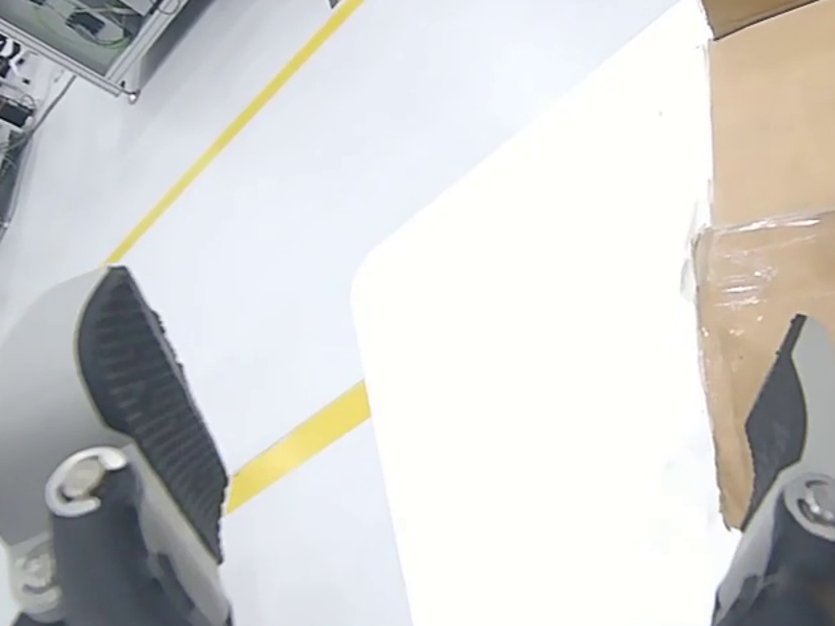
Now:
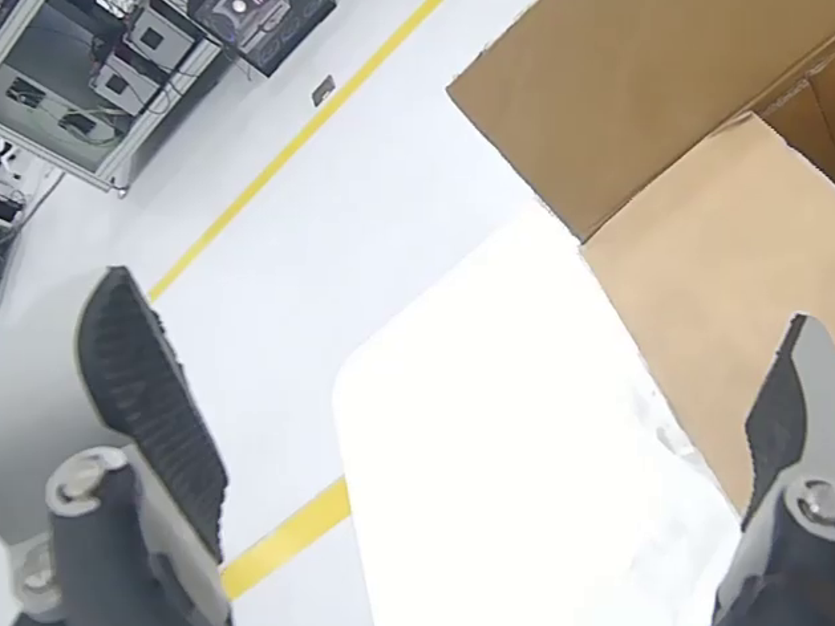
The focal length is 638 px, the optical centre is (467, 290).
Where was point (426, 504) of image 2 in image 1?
[445, 402]
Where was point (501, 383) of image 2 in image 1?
[528, 280]
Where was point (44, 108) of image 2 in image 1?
[51, 5]
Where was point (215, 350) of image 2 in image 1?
[228, 259]
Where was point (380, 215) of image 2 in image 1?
[397, 123]
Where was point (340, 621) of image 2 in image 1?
[351, 523]
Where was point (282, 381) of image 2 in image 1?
[295, 290]
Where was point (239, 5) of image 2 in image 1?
out of view
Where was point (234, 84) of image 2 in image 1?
out of view
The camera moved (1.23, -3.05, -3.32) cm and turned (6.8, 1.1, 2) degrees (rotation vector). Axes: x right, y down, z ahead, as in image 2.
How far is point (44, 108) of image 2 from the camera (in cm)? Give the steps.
Match in image 1: (51, 5)
Lens distortion: too large to triangulate
Estimated depth ≈ 310.4 cm
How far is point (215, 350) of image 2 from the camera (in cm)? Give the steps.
Match in image 1: (228, 259)
Lens distortion: small
Corrected for the turn = (228, 259) rotated by (-6.8, -1.1, -2) degrees = (214, 344)
Disparity in y = 344 − 350 = -6 px, too small to triangulate
Estimated depth ≈ 215.8 cm
